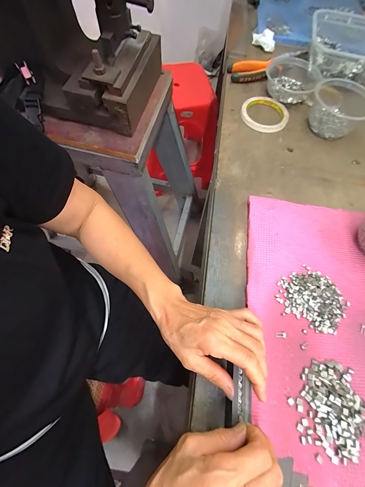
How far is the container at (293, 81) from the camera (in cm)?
50.4
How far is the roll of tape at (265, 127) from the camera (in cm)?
48.4
